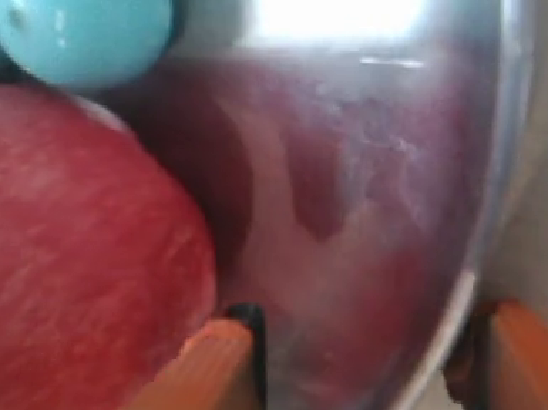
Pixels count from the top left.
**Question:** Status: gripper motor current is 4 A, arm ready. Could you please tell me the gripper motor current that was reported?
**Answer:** The reported gripper motor current is 4 A.

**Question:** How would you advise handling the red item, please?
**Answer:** Grip it gently around its sides.

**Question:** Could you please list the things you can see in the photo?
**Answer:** I can see a large red object that looks like an apple, a smooth teal object, a shiny metal container and orange-and-black gripper fingers.

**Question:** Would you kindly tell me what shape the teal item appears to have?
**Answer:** The part of it in view looks rounded, with a smooth, curved outline.

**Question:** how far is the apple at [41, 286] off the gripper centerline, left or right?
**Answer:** Left: 5.2 cm.

